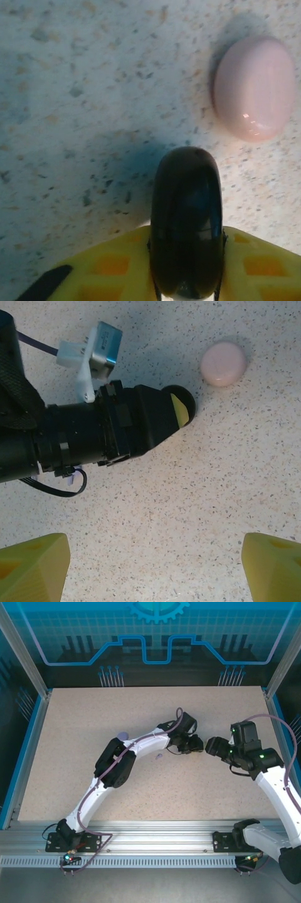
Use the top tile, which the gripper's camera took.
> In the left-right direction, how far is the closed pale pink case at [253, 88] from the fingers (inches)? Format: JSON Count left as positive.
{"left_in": -1.1}
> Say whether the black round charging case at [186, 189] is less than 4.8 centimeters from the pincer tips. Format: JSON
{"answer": true}
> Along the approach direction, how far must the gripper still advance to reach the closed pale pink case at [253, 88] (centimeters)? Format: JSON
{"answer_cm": 3.4}
